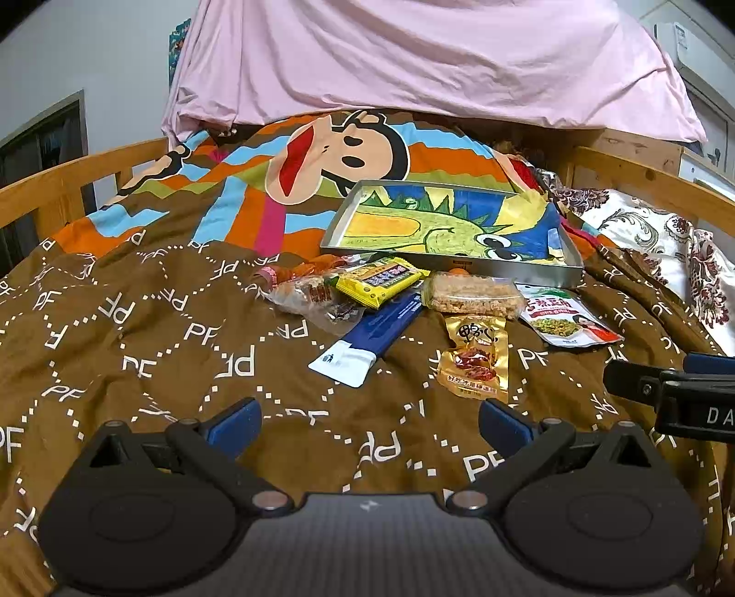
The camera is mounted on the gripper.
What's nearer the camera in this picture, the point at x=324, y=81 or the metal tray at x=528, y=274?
The metal tray at x=528, y=274 is closer to the camera.
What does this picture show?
A gripper faces a bed where assorted packets and a decorated tray rest on a brown cover with a cartoon monkey face.
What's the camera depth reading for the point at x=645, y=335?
The camera is 26.5 cm from the point at x=645, y=335.
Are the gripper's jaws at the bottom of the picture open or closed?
Wide open
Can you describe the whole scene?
Several packaged items, including a yellow packet, a gold pouch and a blue and white packet, lie on a brown patterned bed cover. Behind them is a tray with a colourful cartoon design, and a pink sheet hangs at the back of the wooden-framed bed. Black gripper parts with blue pads are visible along the bottom.
